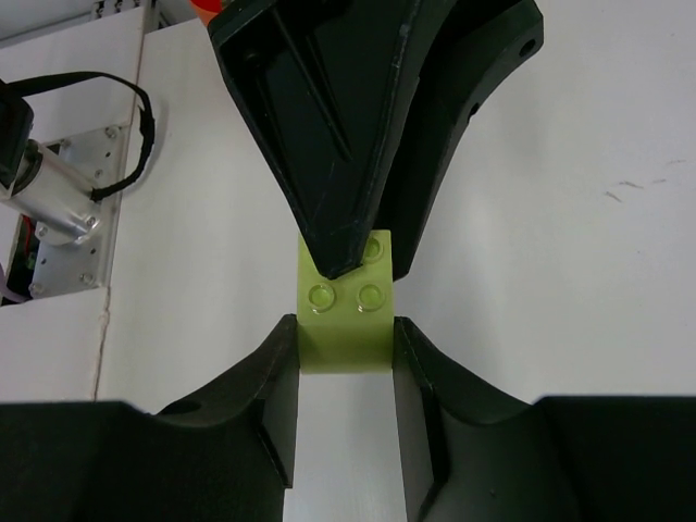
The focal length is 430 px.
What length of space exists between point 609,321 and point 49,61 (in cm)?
72.2

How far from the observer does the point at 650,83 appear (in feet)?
1.198

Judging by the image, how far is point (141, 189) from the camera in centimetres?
45.7

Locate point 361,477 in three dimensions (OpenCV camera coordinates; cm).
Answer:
(0.4, 15.3, 30.7)

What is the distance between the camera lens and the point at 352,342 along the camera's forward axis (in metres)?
0.137

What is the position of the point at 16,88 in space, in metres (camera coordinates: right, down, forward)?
(-0.302, -0.158, 0.377)

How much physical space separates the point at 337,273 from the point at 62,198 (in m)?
0.407

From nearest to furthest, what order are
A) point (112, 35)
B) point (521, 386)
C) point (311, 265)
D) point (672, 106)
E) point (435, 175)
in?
point (311, 265) → point (435, 175) → point (521, 386) → point (672, 106) → point (112, 35)

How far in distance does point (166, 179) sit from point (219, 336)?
0.191 metres

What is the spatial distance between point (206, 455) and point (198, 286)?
0.369 metres

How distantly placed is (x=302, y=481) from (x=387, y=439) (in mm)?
70

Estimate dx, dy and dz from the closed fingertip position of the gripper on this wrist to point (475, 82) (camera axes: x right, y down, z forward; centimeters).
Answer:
(4.9, -9.2, 1.5)

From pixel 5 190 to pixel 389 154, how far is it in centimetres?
39.5

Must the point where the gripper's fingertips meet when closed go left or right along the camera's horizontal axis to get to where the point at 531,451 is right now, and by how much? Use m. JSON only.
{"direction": "right", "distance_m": 0.021}

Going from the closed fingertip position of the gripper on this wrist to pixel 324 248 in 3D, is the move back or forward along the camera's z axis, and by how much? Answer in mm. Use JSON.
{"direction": "back", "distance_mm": 19}

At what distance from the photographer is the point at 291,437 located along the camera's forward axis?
0.119 meters

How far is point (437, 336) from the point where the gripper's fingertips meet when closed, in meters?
0.196

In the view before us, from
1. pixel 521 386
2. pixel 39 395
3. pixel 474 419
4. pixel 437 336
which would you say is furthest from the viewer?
pixel 39 395

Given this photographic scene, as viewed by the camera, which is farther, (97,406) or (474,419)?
(474,419)

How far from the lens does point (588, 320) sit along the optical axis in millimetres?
310

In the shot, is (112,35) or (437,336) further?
(112,35)

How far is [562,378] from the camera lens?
300 mm

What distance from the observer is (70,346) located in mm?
401

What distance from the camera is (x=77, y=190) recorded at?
431 millimetres

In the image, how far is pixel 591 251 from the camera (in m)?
0.327

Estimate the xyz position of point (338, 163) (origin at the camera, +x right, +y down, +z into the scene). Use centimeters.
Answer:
(-0.5, -3.1, 12.8)

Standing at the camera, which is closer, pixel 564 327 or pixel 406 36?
pixel 406 36
